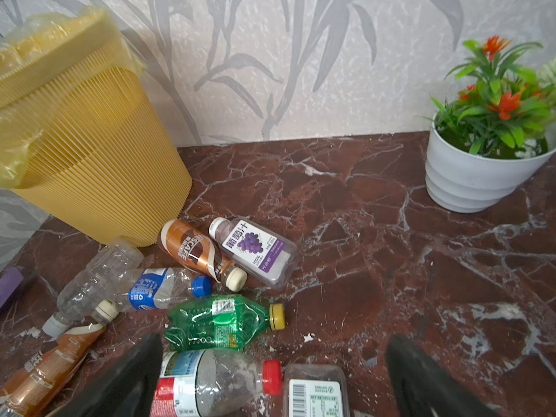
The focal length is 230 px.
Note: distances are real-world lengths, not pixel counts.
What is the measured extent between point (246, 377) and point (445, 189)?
1.154 ft

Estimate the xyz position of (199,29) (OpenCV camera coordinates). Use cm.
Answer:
(-15.3, -32.7, 45.4)

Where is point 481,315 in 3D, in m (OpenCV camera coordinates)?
(0.242, 0.119, 0.286)

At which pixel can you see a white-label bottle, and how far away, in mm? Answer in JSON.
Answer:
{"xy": [314, 393], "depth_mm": 242}

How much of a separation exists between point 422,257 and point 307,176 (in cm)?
23.9

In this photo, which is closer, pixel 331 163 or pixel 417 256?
pixel 417 256

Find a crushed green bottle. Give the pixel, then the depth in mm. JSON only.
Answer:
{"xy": [224, 321], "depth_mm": 309}

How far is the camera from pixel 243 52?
47.0 cm

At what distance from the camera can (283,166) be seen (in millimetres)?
512

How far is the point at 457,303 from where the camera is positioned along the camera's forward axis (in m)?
0.298

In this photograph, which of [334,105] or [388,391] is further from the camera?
[334,105]

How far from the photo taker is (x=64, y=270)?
18.59 inches

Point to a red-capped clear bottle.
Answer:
[212, 386]

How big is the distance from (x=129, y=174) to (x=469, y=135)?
0.481 metres

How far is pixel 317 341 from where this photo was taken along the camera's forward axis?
305 millimetres

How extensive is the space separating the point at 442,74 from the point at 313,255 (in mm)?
383

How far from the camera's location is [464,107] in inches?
11.43

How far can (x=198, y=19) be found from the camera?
1.449ft

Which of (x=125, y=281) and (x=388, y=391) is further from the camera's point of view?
(x=125, y=281)

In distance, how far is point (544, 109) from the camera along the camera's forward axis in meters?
0.246
